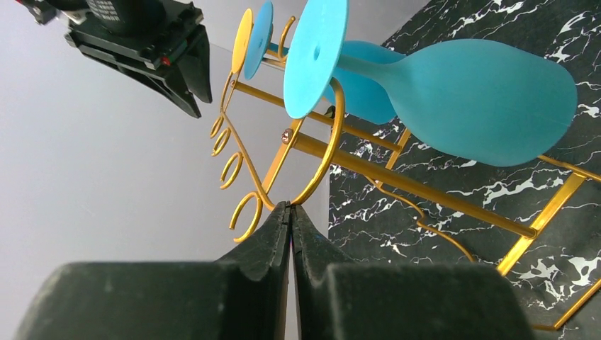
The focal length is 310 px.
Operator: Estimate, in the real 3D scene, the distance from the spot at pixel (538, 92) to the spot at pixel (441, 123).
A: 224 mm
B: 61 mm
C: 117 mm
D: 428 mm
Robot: B
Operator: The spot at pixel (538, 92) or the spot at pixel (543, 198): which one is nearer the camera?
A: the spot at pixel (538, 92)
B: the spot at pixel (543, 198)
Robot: A
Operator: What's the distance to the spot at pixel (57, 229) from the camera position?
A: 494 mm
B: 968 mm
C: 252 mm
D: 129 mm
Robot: A
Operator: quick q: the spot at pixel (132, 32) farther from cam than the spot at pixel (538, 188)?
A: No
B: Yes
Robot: A
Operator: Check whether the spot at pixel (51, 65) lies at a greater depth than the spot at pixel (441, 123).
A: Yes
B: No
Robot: A
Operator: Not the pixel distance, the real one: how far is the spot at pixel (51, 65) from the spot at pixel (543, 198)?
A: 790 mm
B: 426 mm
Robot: A
